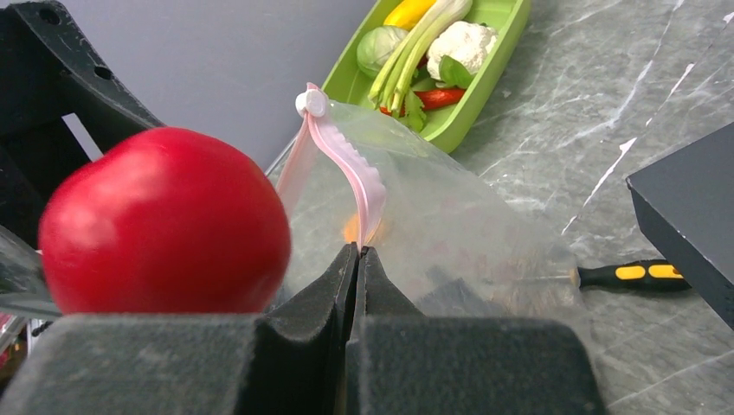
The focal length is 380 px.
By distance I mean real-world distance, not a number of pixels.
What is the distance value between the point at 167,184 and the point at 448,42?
1.651ft

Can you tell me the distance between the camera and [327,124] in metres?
0.200

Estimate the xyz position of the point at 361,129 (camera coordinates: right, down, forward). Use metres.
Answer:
(-0.007, -0.043, 0.212)

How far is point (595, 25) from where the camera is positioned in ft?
1.695

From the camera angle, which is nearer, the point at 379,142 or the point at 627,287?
the point at 379,142

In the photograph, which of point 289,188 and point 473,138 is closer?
point 289,188

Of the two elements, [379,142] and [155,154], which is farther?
[379,142]

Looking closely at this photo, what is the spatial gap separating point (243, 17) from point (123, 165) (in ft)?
2.097

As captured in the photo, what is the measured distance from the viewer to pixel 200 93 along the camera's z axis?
2.169ft

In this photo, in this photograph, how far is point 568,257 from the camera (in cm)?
39.7

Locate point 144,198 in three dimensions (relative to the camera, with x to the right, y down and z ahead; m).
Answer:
(-0.064, -0.002, 0.105)

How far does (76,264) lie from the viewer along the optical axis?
0.102m

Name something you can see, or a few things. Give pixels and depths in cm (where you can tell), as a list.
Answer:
- zip-top bag (450, 225)
- zipper (346, 160): 17.0 cm

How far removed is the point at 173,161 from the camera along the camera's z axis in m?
0.114

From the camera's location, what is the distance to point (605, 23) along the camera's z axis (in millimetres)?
510

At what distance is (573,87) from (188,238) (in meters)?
0.526

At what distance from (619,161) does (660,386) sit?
233 millimetres

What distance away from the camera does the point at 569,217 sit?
42.5cm
